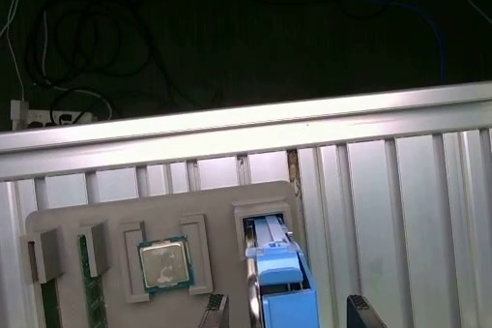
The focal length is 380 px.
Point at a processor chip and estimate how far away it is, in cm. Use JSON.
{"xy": [164, 264], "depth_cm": 28.0}
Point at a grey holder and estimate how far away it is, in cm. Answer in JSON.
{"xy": [70, 223], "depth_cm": 28.9}
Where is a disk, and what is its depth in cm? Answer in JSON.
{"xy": [287, 295], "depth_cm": 14.6}
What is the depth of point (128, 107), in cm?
111.4
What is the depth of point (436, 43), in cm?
115.8
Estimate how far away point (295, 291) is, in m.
0.147
